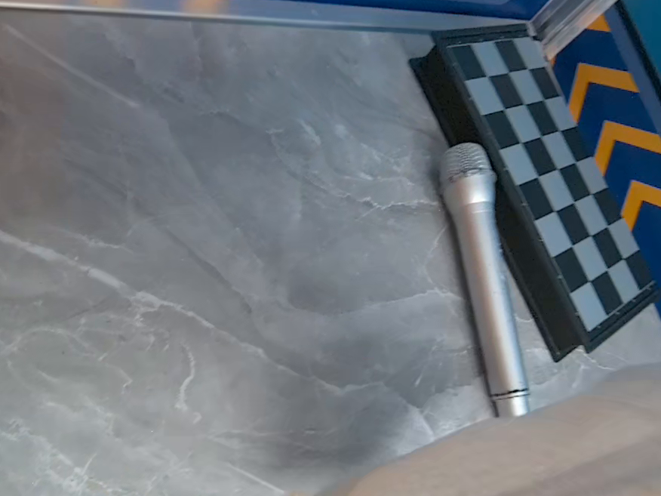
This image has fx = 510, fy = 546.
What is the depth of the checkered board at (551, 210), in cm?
47.7
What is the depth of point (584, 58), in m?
0.679
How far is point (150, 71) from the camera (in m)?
0.372
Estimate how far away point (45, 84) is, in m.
0.333
